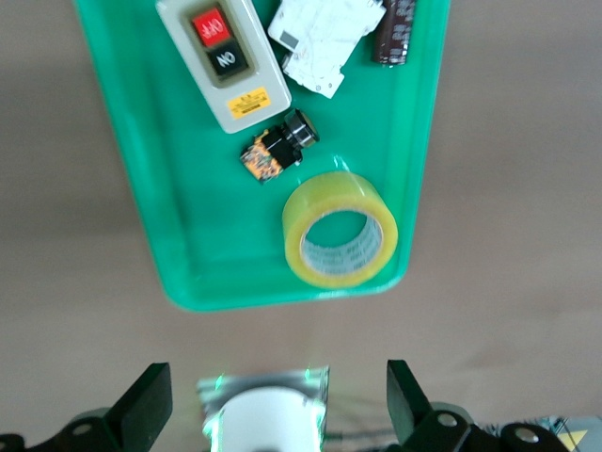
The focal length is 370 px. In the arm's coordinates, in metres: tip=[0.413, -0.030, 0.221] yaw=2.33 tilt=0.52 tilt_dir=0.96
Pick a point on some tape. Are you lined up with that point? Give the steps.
Tape: pixel (343, 266)
Where the gripper would land: (265, 176)
Offset right in the image ≈ 0.075 m
Offset up in the image ≈ -0.106 m
Image right, in the arm's axes = (cos(yaw), sin(yaw)) = (cos(2.33), sin(2.33)) = (-0.688, 0.725)
Image up, in the arm's axes = (-sin(yaw), cos(yaw)) = (-0.725, -0.688)
Move = offset right × image right + offset up × image up = 0.075 × (-0.688, 0.725) + (-0.106) × (-0.725, -0.688) = (0.025, 0.127) m
Target = tip + move = (0.413, -0.030) + (0.025, 0.127) = (0.438, 0.097) m
Length of the move = √(0.025² + 0.127²) = 0.129 m
Lined up (within 0.02 m)? 0.129 ≥ 0.02, so no
